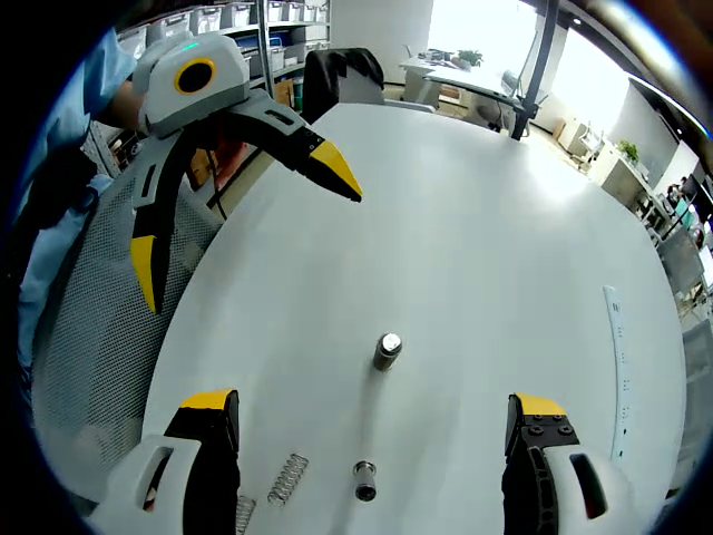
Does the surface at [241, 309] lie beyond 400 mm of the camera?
no
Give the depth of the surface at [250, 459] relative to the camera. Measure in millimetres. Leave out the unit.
137
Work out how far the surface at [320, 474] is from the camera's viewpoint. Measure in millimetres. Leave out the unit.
138
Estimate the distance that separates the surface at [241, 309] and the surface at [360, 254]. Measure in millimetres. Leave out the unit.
132
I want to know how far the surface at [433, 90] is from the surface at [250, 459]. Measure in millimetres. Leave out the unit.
2689
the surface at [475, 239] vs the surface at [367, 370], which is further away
surface at [475, 239]
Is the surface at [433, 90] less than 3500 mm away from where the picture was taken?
yes
